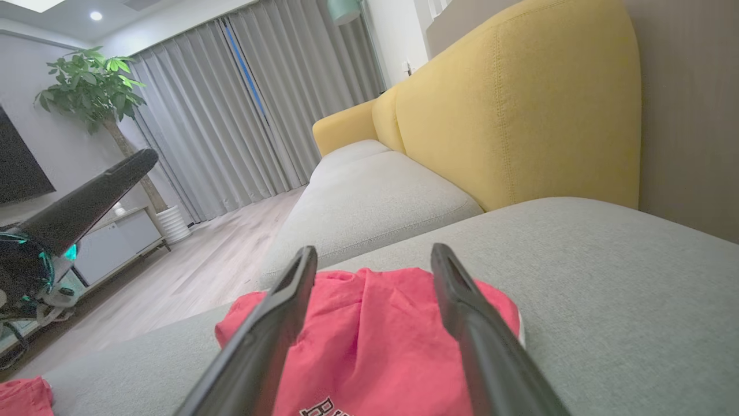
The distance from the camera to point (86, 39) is 2.88 m.
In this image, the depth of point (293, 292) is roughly 0.09 m.
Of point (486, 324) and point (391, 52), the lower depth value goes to point (486, 324).
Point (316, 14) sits 3.07 m from the camera.
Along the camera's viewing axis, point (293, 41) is 3.14 m out.
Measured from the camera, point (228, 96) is 3.28 m away.
